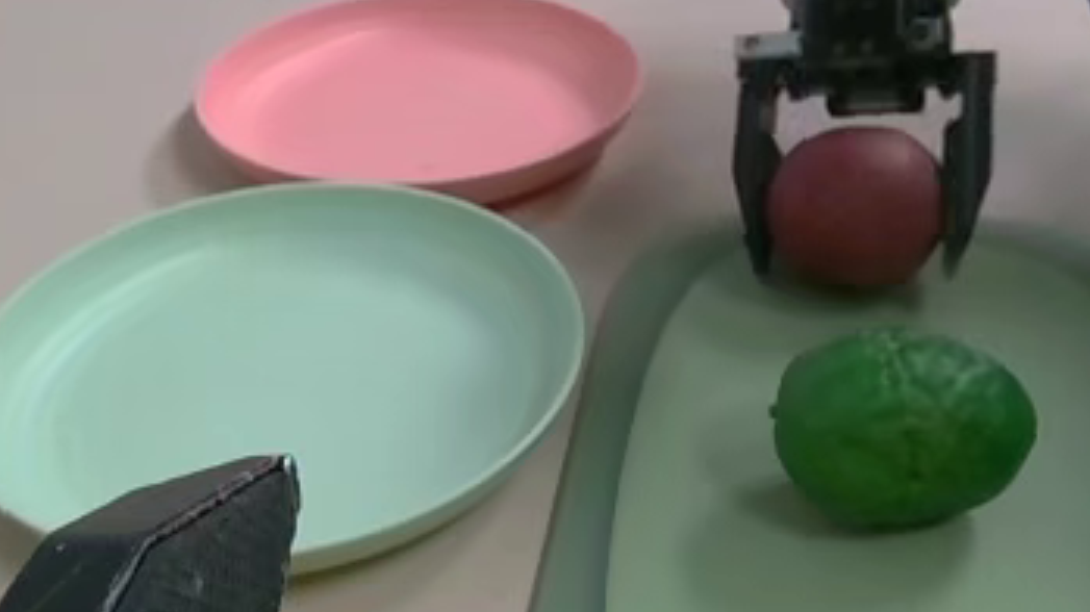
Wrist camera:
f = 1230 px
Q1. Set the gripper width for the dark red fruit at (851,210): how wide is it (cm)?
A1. about 5.6 cm

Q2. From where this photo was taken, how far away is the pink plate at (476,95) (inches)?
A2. about 21.9 in

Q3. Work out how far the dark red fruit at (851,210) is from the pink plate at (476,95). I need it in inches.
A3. about 8.7 in

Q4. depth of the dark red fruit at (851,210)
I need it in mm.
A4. about 403 mm

